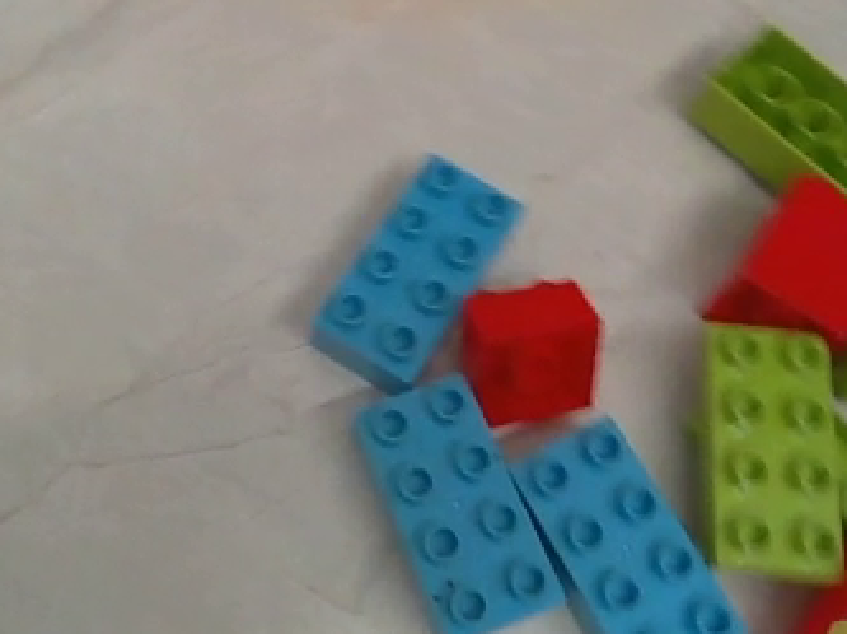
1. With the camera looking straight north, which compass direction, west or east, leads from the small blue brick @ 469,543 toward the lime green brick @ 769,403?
east
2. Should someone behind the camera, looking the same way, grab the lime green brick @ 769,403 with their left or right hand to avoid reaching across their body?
right
